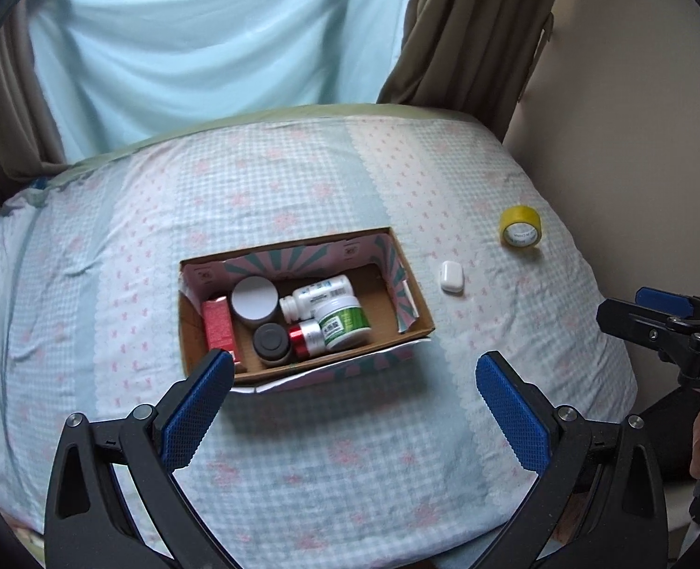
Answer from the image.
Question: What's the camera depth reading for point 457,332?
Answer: 45.2 cm.

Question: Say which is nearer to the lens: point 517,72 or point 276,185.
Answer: Point 276,185.

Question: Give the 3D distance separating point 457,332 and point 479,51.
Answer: 84.1 cm.

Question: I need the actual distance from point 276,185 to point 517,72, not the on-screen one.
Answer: 86.1 cm.

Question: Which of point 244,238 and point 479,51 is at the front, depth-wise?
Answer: Point 244,238.

